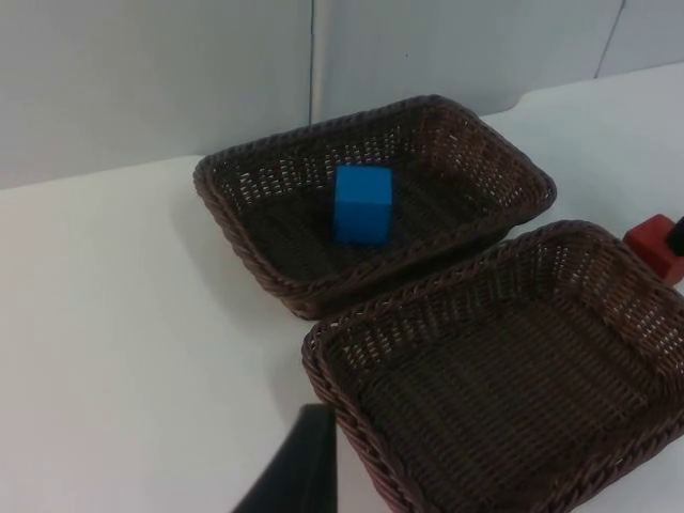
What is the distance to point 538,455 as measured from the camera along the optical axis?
0.467 meters

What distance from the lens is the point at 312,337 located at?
1.519 feet

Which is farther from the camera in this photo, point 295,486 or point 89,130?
point 89,130

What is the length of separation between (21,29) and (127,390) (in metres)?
0.307

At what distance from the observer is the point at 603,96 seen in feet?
2.770

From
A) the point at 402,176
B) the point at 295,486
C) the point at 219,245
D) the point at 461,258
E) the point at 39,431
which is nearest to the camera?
the point at 295,486

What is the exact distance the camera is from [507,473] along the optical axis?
17.96 inches

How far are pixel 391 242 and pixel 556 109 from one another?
0.350 m

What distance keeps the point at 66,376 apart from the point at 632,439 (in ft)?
1.328

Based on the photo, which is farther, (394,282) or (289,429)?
(394,282)

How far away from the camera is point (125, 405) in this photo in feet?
1.596

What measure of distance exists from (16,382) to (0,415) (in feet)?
0.093

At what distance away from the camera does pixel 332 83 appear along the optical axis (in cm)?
70.2

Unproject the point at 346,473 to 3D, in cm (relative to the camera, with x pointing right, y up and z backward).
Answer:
(0.1, -14.4, -46.2)

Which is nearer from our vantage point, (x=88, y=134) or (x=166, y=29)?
(x=166, y=29)

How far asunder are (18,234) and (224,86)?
23.7 centimetres

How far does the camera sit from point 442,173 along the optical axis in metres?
0.675

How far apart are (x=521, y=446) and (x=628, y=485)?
8.2 cm

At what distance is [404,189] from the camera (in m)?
0.658

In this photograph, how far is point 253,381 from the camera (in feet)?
1.672

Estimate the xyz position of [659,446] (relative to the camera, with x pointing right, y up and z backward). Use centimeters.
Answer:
(20.5, -11.6, -43.3)

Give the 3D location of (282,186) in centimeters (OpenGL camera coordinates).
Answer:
(-6.0, 7.9, -62.6)

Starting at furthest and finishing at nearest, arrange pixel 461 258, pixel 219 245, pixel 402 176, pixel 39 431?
pixel 402 176
pixel 219 245
pixel 461 258
pixel 39 431
